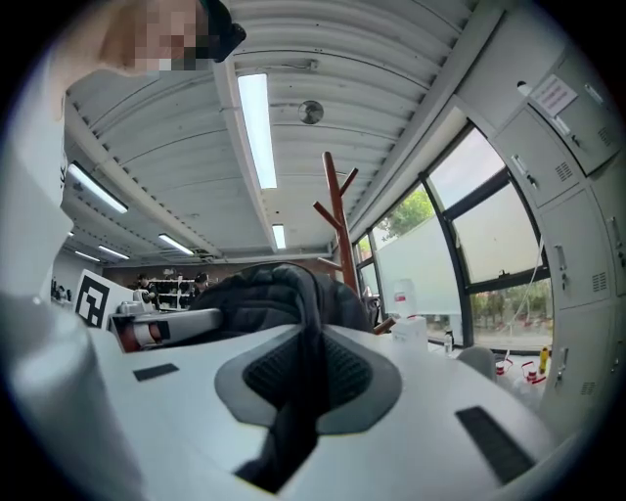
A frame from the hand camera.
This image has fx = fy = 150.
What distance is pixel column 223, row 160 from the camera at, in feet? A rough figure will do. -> 5
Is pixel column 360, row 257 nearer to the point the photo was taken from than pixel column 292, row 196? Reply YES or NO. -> NO.
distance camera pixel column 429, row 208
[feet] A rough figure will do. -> 6
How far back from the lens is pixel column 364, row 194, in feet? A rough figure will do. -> 9
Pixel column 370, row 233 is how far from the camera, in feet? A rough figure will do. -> 11
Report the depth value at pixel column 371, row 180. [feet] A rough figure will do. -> 7
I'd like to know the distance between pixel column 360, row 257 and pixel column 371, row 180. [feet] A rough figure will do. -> 7
